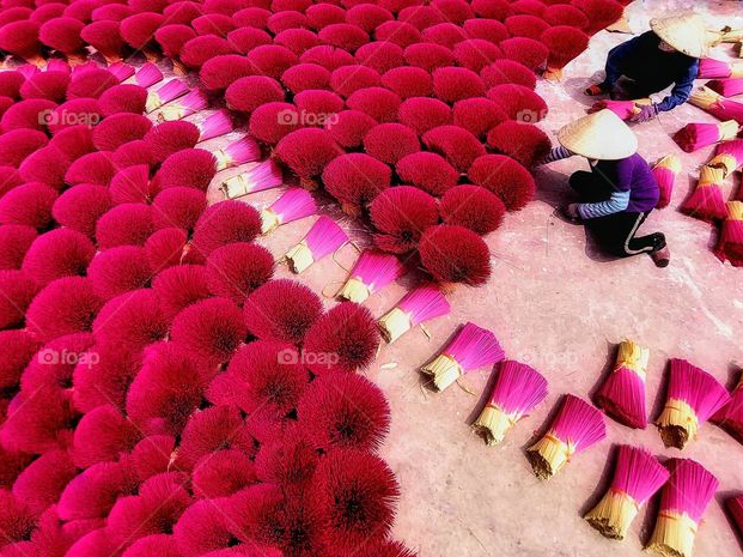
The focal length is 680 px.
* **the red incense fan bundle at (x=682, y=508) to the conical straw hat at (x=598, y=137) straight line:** 1.7 m
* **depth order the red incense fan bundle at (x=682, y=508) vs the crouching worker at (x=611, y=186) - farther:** the crouching worker
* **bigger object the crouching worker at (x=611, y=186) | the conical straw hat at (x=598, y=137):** the crouching worker
